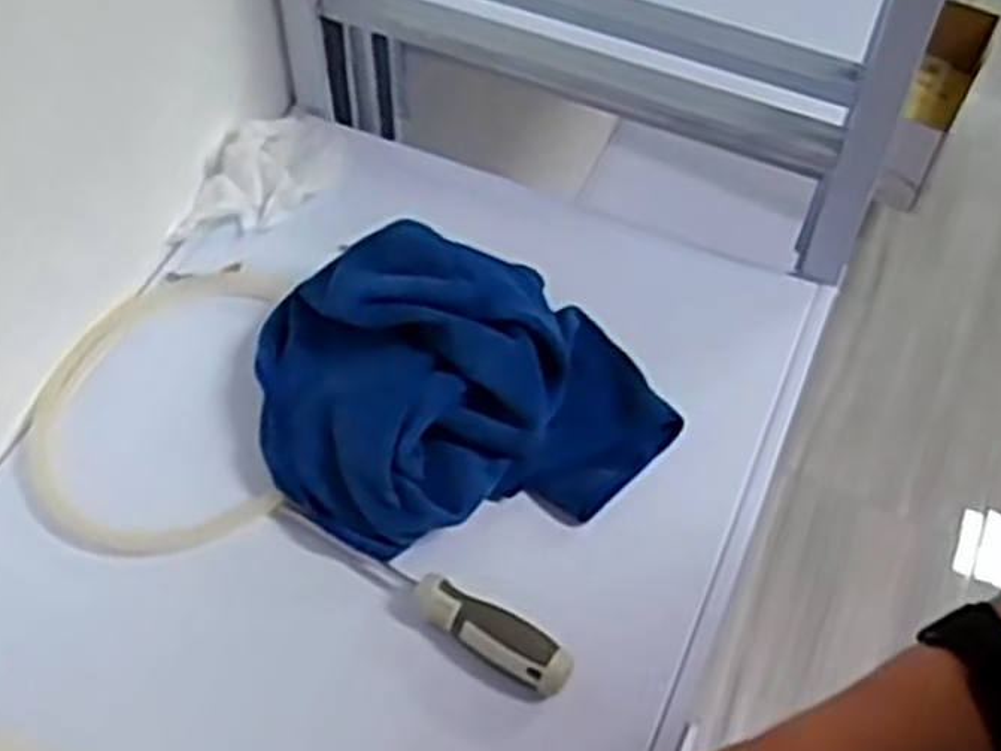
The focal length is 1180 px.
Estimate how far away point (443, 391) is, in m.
0.621
